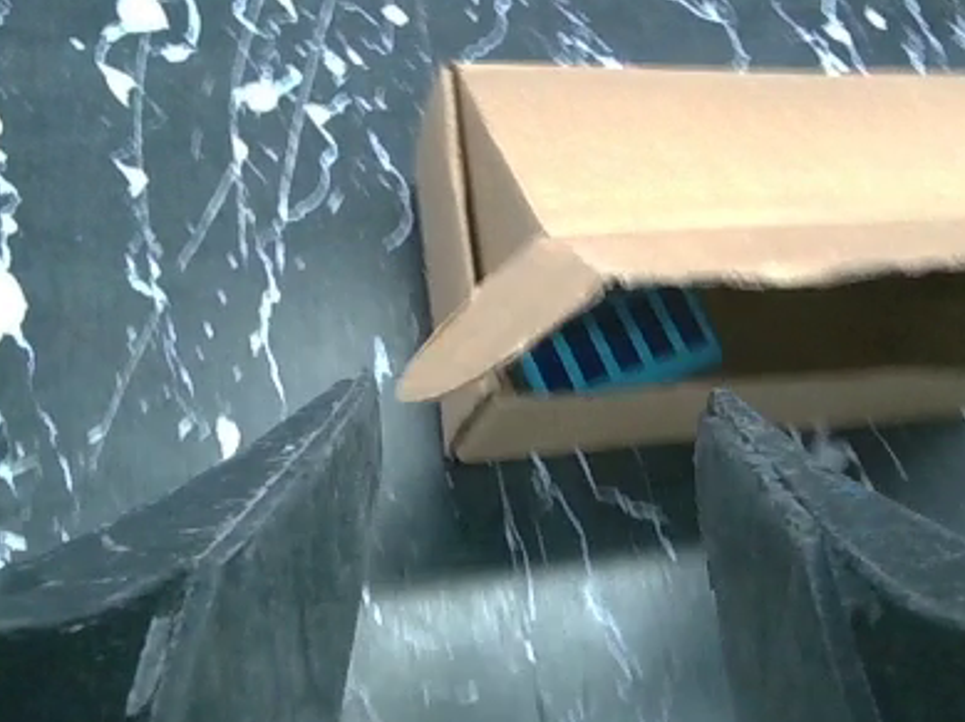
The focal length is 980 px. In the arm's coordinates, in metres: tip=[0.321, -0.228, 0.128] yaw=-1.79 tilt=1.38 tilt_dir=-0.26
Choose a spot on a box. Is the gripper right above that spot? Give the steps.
Box: at (901, 246)
Spot straight below the gripper: (425, 576)
Gap right in the picture ~ 0.071 m
Gap up in the picture ~ 0.040 m
Picture right, in the arm's axes = (cos(yaw), sin(yaw)) = (cos(-1.79), sin(-1.79)) = (-0.217, -0.976)
Picture up, in the arm's axes = (-sin(yaw), cos(yaw)) = (0.976, -0.217)
Move = gap right * picture right + gap up * picture up = 0.071 * (-0.217, -0.976) + 0.040 * (0.976, -0.217) = (0.024, -0.078) m
New position = tip + move = (0.321, -0.228) + (0.024, -0.078) = (0.345, -0.306) m
Distance to move = sqrt(0.024**2 + (-0.078)**2) = 0.082 m
Lined up (within 0.02 m)? 0.082 >= 0.02, so no
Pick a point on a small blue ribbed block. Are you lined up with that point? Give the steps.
Small blue ribbed block: at (643, 338)
Spot straight below the gripper: (425, 576)
Gap right in the picture ~ 0.055 m
Gap up in the picture ~ 0.066 m
Picture right, in the arm's axes = (cos(yaw), sin(yaw)) = (cos(-1.79), sin(-1.79)) = (-0.217, -0.976)
Picture up, in the arm's axes = (-sin(yaw), cos(yaw)) = (0.976, -0.217)
Move = gap right * picture right + gap up * picture up = 0.055 * (-0.217, -0.976) + 0.066 * (0.976, -0.217) = (0.052, -0.068) m
New position = tip + move = (0.321, -0.228) + (0.052, -0.068) = (0.373, -0.296) m
Distance to move = sqrt(0.052**2 + (-0.068)**2) = 0.086 m
Lined up (within 0.02 m)? 0.086 >= 0.02, so no
